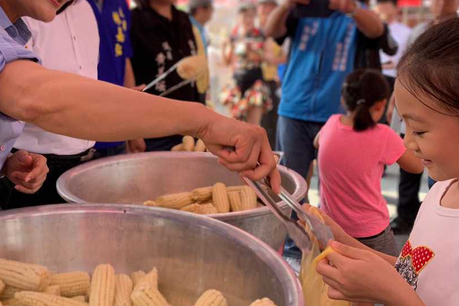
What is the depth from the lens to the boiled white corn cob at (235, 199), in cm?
170.4
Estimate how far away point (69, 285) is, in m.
1.154
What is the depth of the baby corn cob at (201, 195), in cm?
173.8
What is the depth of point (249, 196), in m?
1.701
